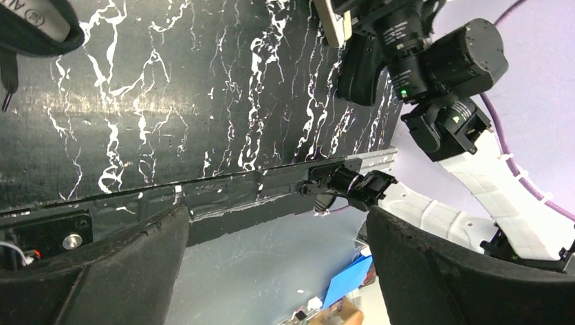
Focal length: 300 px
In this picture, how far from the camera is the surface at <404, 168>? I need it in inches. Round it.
Roughly 36 inches.

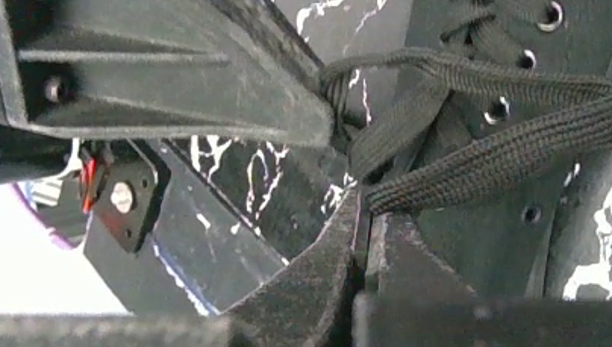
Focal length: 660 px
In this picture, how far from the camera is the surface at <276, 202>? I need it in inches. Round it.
Roughly 14 inches.

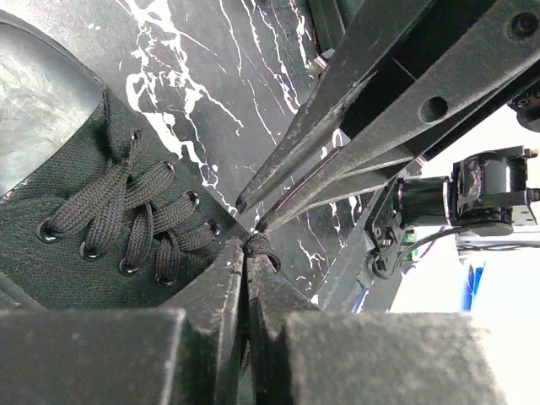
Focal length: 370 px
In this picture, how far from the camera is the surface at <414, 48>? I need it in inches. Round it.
Roughly 5 inches.

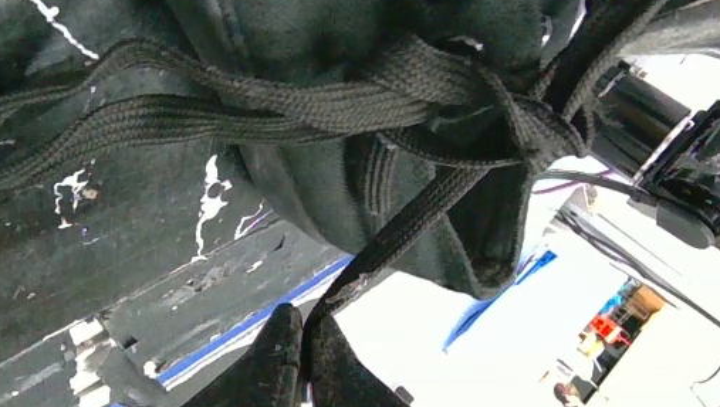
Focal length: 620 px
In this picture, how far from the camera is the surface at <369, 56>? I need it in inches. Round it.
Roughly 4 inches.

